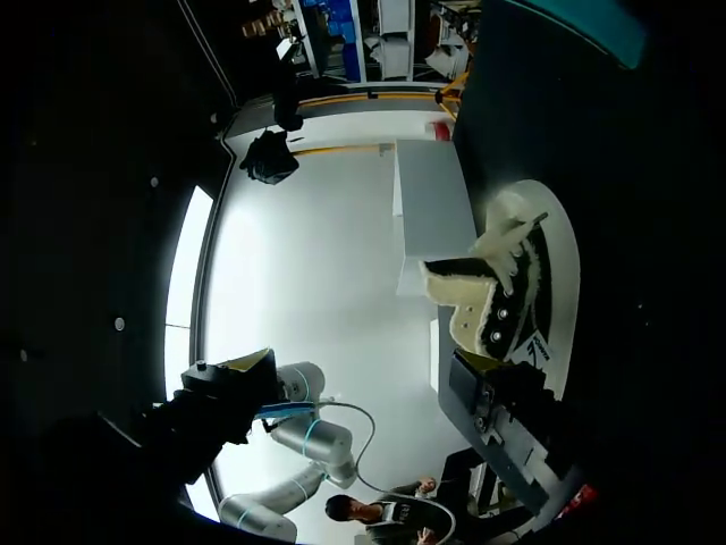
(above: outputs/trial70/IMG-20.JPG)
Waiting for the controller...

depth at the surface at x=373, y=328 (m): 1.63
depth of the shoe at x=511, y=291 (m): 0.17
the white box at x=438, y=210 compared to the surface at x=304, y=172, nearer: white box at x=438, y=210
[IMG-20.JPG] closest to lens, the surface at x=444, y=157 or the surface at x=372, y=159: surface at x=444, y=157
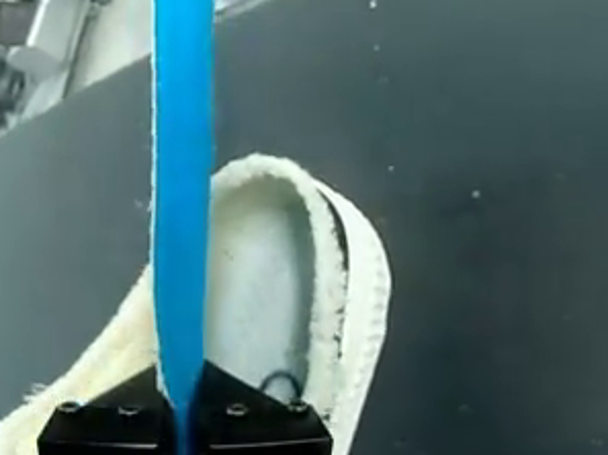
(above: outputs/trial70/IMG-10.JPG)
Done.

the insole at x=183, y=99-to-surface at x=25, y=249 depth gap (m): 0.21
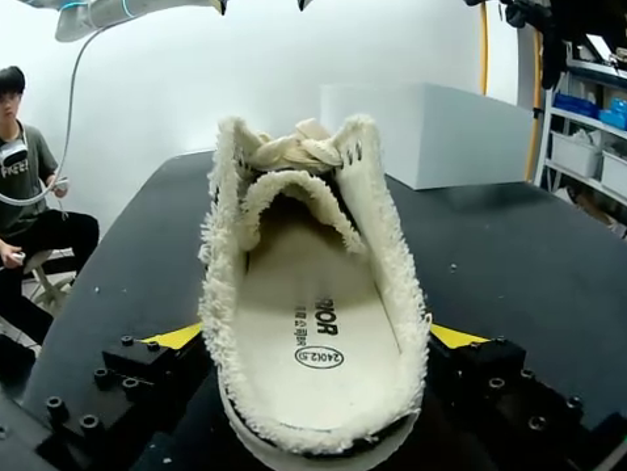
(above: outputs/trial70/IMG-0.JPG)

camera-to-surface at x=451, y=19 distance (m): 1.20
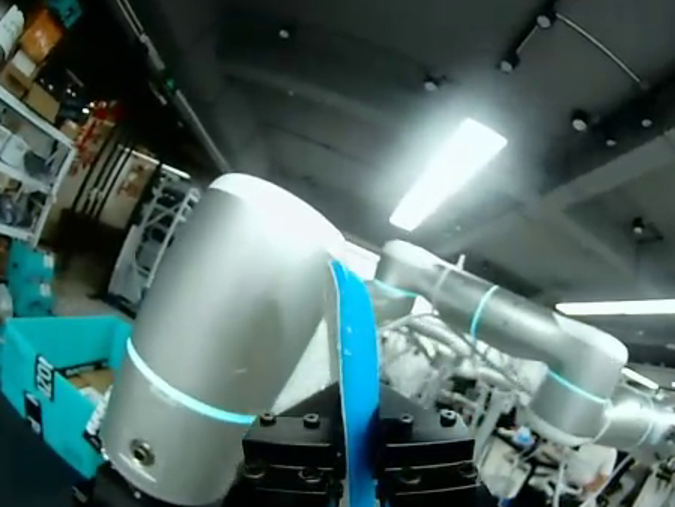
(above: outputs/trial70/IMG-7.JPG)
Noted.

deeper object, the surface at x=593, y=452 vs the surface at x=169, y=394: surface at x=593, y=452
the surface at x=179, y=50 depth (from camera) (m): 2.49
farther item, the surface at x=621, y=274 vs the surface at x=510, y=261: surface at x=510, y=261
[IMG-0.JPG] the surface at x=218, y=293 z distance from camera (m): 0.08
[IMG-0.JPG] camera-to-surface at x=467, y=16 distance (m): 1.18
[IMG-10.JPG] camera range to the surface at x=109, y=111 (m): 0.28
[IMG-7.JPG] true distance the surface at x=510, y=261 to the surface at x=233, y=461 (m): 4.57
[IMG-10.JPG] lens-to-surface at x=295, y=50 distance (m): 0.22
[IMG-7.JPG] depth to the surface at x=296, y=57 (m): 2.52
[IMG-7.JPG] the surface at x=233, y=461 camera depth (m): 0.14
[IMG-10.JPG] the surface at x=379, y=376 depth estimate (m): 0.16
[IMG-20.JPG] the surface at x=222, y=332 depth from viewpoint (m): 1.68
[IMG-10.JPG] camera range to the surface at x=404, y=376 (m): 0.16
